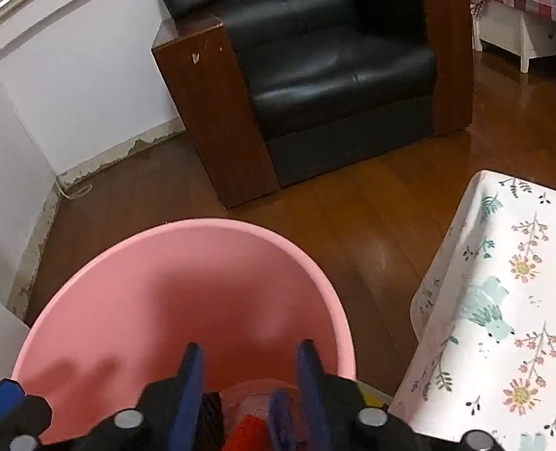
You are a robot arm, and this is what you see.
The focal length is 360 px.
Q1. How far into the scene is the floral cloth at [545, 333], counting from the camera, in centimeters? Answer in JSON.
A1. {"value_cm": 15.6}

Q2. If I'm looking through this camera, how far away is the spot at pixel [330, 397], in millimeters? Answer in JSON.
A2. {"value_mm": 85}

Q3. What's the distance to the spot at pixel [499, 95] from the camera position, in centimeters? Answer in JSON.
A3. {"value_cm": 126.7}

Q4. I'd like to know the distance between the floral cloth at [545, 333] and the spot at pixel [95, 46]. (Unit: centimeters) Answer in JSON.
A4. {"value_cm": 166.7}

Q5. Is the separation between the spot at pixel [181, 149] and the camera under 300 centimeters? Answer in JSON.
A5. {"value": true}

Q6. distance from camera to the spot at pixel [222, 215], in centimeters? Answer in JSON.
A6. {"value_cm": 109.2}

